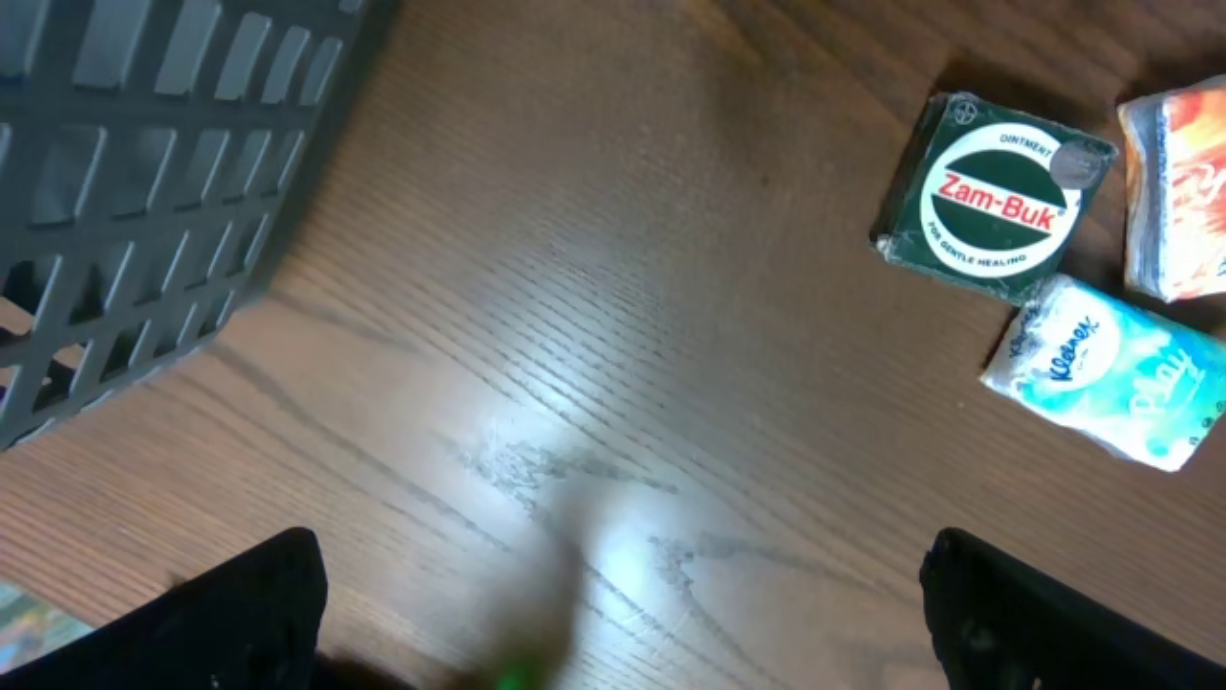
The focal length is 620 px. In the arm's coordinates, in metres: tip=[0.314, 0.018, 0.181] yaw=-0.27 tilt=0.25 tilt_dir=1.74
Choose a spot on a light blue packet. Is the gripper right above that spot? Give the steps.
Light blue packet: at (1108, 370)
Going straight down, the gripper lands at: (661, 322)
Gap right in the image ≈ 0.171 m
Gap up in the image ≈ -0.007 m
Image right, in the arm's axes = (cos(yaw), sin(yaw)) = (cos(-0.27), sin(-0.27)) = (0.964, -0.267)
Image up, in the arm's axes = (-sin(yaw), cos(yaw)) = (0.267, 0.964)
Move = gap right × image right + gap up × image up = 0.171 × (0.964, -0.267) + (-0.007) × (0.267, 0.964) = (0.163, -0.052) m
New position = tip + move = (0.314, 0.018) + (0.163, -0.052) = (0.477, -0.034) m
Distance to move = √(0.163² + (-0.052)²) = 0.171 m
Lined up (within 0.02 m)? 0.171 ≥ 0.02, so no
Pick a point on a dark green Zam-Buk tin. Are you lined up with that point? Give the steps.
Dark green Zam-Buk tin: at (1002, 171)
Going straight down, the gripper lands at: (661, 322)
Gap right in the image ≈ 0.125 m
Gap up in the image ≈ 0.066 m
Image right, in the arm's axes = (cos(yaw), sin(yaw)) = (cos(-0.27), sin(-0.27)) = (0.964, -0.267)
Image up, in the arm's axes = (-sin(yaw), cos(yaw)) = (0.267, 0.964)
Move = gap right × image right + gap up × image up = 0.125 × (0.964, -0.267) + 0.066 × (0.267, 0.964) = (0.138, 0.030) m
New position = tip + move = (0.314, 0.018) + (0.138, 0.030) = (0.452, 0.048) m
Distance to move = √(0.138² + 0.030²) = 0.141 m
Lined up (within 0.02 m)? 0.141 ≥ 0.02, so no
